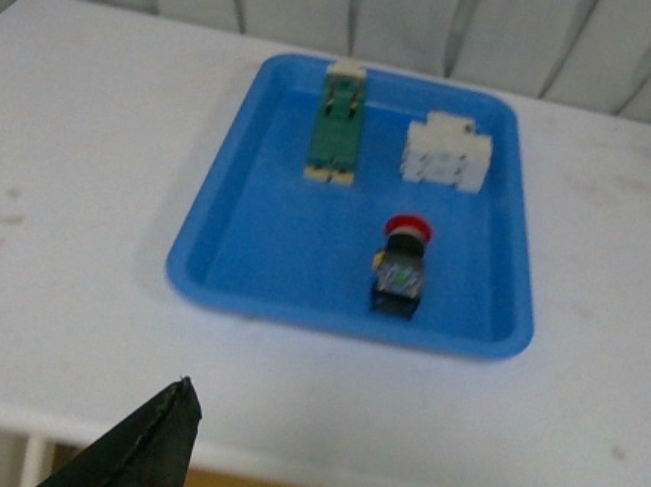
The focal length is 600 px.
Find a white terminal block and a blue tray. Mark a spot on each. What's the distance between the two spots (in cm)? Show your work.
White terminal block: pixel (446, 153), depth ≈ 51.5 cm
Blue tray: pixel (275, 245), depth ≈ 46.4 cm
Difference across the image ≈ 16.1 cm
Depth difference = 51.5 - 46.4 = 5.1 cm
Straight-line distance = √(difference across the image² + depth difference²) = √(16.1² + 5.1²) = 16.9 cm
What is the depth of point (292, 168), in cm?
52.6
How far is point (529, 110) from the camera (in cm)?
65.0
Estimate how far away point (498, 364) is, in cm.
42.5
